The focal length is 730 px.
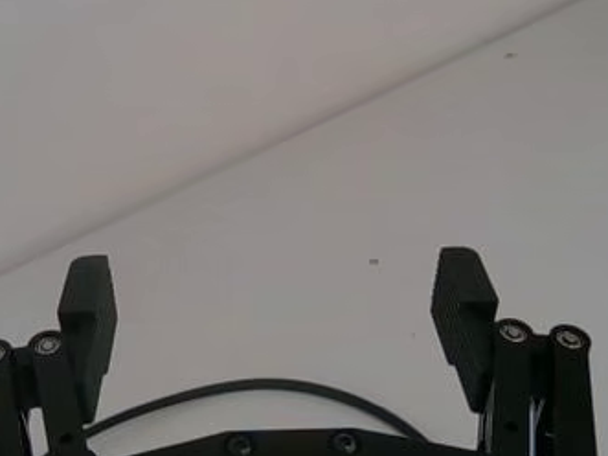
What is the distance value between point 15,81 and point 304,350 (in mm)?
228

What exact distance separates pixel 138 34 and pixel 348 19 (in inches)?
6.97

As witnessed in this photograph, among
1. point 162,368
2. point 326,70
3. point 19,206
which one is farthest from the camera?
point 326,70

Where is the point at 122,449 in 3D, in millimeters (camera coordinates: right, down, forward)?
(-84, 102, 327)

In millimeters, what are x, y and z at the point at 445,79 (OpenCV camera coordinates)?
(124, -130, 648)

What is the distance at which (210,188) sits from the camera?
0.520 metres

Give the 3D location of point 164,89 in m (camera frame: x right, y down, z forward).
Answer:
(-0.093, -0.092, 0.475)

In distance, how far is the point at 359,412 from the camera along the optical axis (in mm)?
332

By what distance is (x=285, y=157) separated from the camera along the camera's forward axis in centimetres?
55.0

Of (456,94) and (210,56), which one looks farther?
(456,94)

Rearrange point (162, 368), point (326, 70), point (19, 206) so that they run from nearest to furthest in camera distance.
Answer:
point (162, 368) → point (19, 206) → point (326, 70)

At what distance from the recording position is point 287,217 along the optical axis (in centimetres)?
48.3

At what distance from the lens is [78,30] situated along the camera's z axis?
0.421m

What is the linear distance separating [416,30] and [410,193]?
0.602 ft

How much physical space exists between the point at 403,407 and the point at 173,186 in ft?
0.835

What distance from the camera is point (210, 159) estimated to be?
0.522 m

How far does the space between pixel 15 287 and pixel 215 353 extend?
159mm

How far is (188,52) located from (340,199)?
0.141 metres

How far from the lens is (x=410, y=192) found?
494 millimetres

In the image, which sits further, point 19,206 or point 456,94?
point 456,94

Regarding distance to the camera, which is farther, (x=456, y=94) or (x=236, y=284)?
(x=456, y=94)

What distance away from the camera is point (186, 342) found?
38.8 centimetres

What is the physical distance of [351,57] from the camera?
1.869 feet
